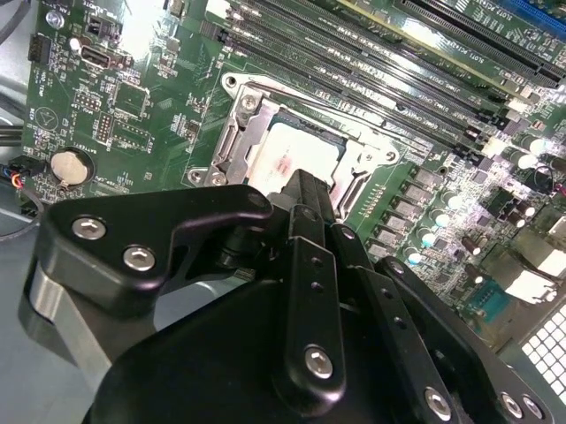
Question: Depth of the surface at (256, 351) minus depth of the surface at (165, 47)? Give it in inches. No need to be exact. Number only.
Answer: -4

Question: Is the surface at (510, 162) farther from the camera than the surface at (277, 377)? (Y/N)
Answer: Y.

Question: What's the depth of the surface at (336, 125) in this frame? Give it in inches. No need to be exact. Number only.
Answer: 7

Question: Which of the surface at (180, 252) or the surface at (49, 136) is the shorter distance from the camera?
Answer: surface at (180, 252)

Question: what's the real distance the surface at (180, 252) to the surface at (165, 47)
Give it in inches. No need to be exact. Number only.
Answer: 5

